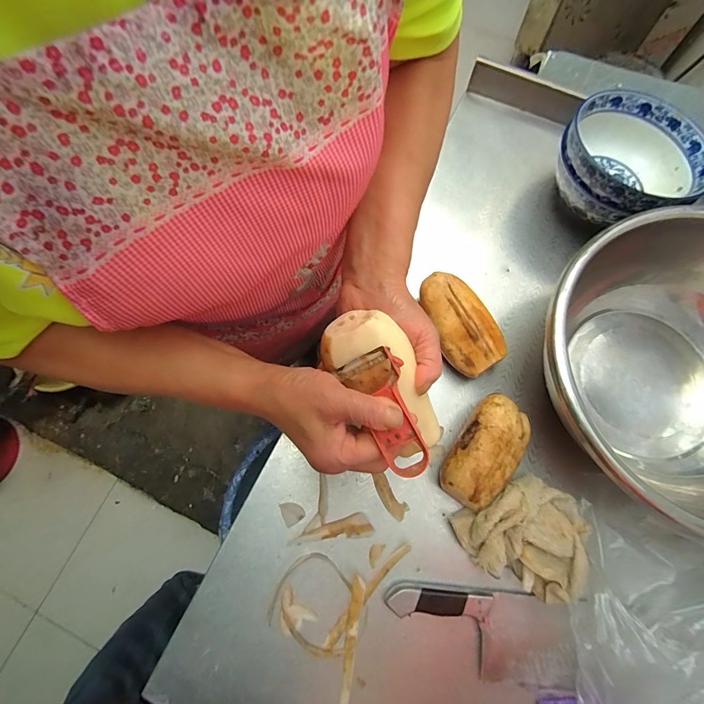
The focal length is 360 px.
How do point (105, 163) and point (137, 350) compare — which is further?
point (137, 350)

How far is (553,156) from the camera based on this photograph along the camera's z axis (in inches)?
23.85

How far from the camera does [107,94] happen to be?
14.8 centimetres

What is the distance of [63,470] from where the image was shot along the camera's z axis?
4.058 ft

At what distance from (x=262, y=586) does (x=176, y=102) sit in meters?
0.474

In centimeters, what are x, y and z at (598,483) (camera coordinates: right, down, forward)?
(31.4, 16.7, 45.5)

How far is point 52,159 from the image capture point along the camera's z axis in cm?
15.8

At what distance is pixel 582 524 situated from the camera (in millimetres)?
417

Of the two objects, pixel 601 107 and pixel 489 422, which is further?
pixel 601 107

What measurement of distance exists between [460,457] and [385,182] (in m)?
0.306

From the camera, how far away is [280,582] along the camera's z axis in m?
0.428

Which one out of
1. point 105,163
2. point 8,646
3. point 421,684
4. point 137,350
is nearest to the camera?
point 105,163

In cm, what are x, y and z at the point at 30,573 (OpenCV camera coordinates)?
(-103.3, 71.1, 115.1)

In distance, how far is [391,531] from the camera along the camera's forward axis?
0.444 m

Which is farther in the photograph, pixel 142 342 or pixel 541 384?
pixel 541 384

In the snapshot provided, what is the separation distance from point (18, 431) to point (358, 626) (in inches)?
57.77

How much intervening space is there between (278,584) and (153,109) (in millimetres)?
469

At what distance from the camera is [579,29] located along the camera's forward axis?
1.491 meters

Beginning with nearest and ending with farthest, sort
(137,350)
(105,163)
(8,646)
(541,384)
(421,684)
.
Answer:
(105,163) → (137,350) → (421,684) → (541,384) → (8,646)

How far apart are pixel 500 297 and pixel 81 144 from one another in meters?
0.515

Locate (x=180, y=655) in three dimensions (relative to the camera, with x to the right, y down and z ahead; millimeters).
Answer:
(-193, 342, 403)

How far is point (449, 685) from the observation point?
1.335 feet

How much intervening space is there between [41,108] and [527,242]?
59.0 centimetres
